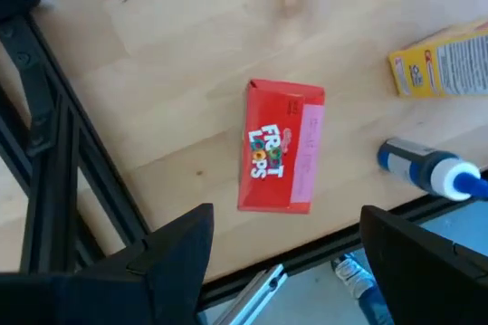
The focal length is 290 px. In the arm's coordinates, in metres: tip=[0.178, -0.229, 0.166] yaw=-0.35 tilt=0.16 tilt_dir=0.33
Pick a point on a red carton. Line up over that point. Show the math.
Red carton: pixel (285, 111)
Going straight down, the gripper lands at: (266, 177)
Offset right in the image: about 0.010 m
Offset up in the image: about 0.036 m
Image right, in the arm's axes = (cos(yaw), sin(yaw)) = (cos(-0.35), sin(-0.35)) = (0.939, -0.343)
Image up, in the arm's axes = (-sin(yaw), cos(yaw)) = (0.343, 0.939)
Move = offset right * image right + offset up * image up = 0.010 * (0.939, -0.343) + 0.036 * (0.343, 0.939) = (0.022, 0.030) m
Goal = tip + move = (0.178, -0.229) + (0.022, 0.030) = (0.200, -0.199) m
Distance to move = sqrt(0.022^2 + 0.030^2) = 0.037 m
Already lined up (within 0.02 m)? 0.037 >= 0.02, so no
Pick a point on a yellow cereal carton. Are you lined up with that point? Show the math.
Yellow cereal carton: pixel (480, 58)
Going straight down, the gripper lands at: (266, 177)
Offset right in the image: about 0.132 m
Offset up in the image: about 0.064 m
Image right, in the arm's axes = (cos(yaw), sin(yaw)) = (cos(-0.35), sin(-0.35)) = (0.939, -0.343)
Image up, in the arm's axes = (-sin(yaw), cos(yaw)) = (0.343, 0.939)
Move = offset right * image right + offset up * image up = 0.132 * (0.939, -0.343) + 0.064 * (0.343, 0.939) = (0.146, 0.015) m
Goal = tip + move = (0.178, -0.229) + (0.146, 0.015) = (0.324, -0.214) m
Distance to move = sqrt(0.146^2 + 0.015^2) = 0.147 m
Lined up (within 0.02 m)? 0.147 >= 0.02, so no
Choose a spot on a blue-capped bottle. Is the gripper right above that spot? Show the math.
Blue-capped bottle: pixel (430, 167)
Going straight down, the gripper lands at: (266, 177)
Offset right in the image: about 0.127 m
Offset up in the image: about -0.009 m (measured parallel to the ground, though from here the point appears above the landing spot)
Image right, in the arm's axes = (cos(yaw), sin(yaw)) = (cos(-0.35), sin(-0.35)) = (0.939, -0.343)
Image up, in the arm's axes = (-sin(yaw), cos(yaw)) = (0.343, 0.939)
Move = offset right * image right + offset up * image up = 0.127 * (0.939, -0.343) + (-0.009) * (0.343, 0.939) = (0.116, -0.052) m
Goal = tip + move = (0.178, -0.229) + (0.116, -0.052) = (0.294, -0.281) m
Distance to move = sqrt(0.116^2 + (-0.052)^2) = 0.127 m
Lined up (within 0.02 m)? 0.127 >= 0.02, so no
